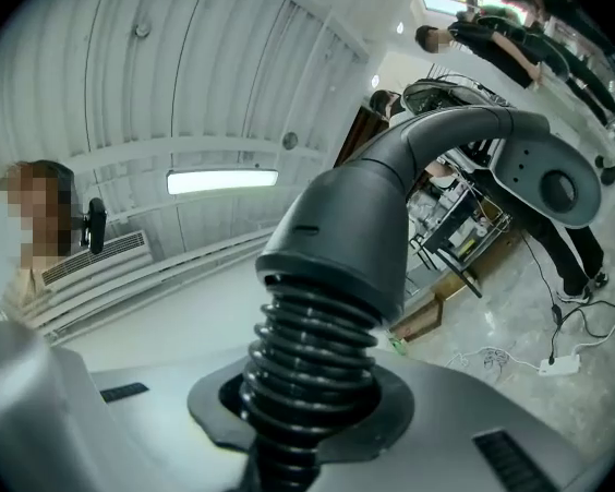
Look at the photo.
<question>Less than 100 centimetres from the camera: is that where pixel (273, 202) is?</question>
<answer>No</answer>
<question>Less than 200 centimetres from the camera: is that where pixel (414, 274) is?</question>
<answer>No</answer>
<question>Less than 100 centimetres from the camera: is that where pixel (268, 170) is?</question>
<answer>No</answer>
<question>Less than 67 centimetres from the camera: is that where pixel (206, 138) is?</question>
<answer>No</answer>
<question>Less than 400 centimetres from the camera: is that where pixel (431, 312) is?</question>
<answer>Yes</answer>
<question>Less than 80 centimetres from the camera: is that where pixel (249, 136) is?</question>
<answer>No</answer>
